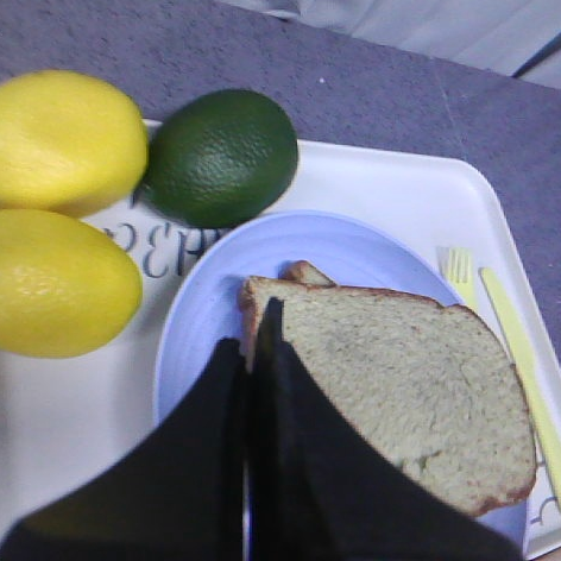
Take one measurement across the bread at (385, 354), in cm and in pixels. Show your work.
True size ≈ 14.4 cm
Endpoints: (284, 280), (534, 462)
Apparent size = sqrt((534 - 284)^2 + (462 - 280)^2) = 309 px
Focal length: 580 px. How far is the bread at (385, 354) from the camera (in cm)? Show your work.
Distance from the camera = focal length * true size / apparent size = 580 * 14.4 / 309 = 27.0 cm
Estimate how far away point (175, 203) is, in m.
0.28
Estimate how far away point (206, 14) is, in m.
0.39
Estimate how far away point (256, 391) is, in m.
0.12
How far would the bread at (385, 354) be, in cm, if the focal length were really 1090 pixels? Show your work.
Distance from the camera = focal length * true size / apparent size = 1090 * 14.4 / 309 = 50.8 cm
